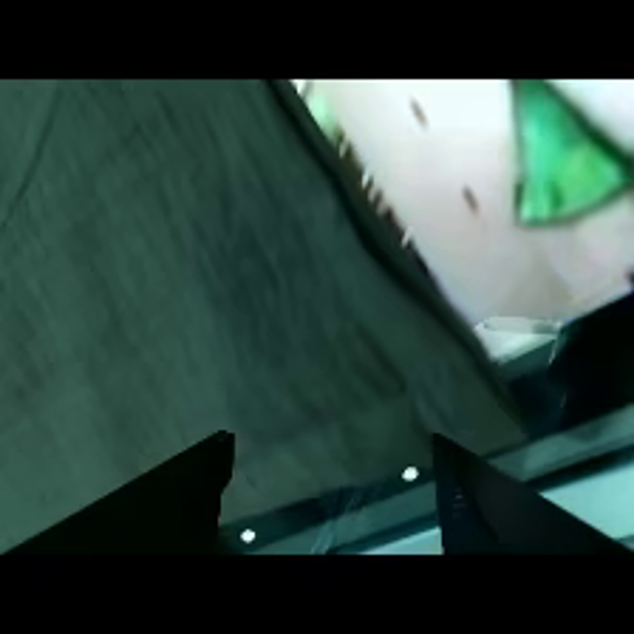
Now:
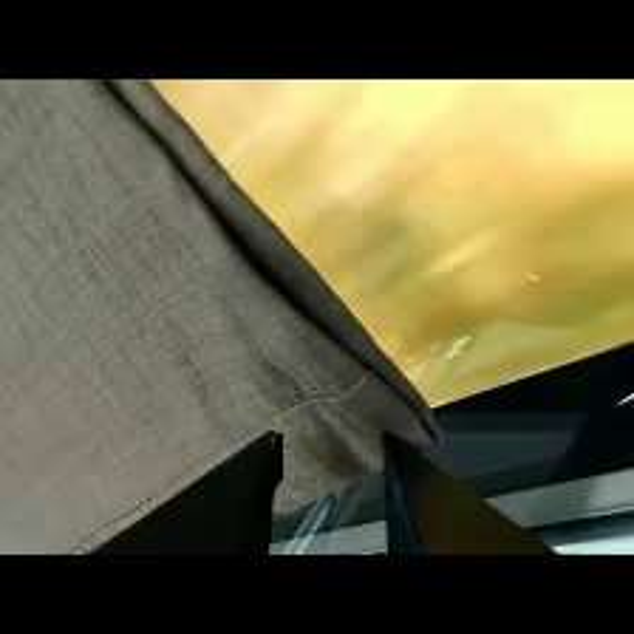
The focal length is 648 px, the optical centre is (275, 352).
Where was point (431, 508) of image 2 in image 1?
on the gripper
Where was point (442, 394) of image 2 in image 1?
moved
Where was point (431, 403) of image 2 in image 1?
moved
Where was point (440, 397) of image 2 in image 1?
moved
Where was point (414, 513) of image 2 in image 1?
on the gripper
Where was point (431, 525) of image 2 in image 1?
on the gripper
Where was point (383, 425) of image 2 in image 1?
moved
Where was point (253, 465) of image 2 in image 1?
on the gripper
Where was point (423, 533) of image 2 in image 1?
on the gripper
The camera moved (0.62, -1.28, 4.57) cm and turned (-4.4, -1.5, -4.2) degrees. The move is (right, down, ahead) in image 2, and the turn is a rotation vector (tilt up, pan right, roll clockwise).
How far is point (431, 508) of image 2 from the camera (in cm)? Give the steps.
In image 1: it moves with the camera, so can't triangulate
Depth: about 12.1 cm
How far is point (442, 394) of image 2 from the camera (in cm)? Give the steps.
In image 1: it moved, so can't triangulate
Depth: about 17.9 cm
